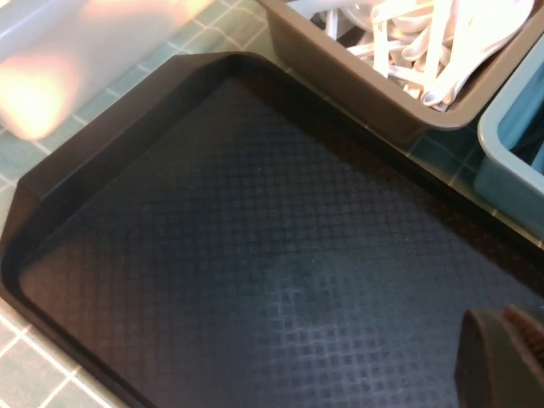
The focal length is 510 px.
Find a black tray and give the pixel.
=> x=224, y=226
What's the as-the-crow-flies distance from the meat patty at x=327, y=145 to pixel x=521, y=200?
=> not found
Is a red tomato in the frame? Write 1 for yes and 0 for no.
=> 0
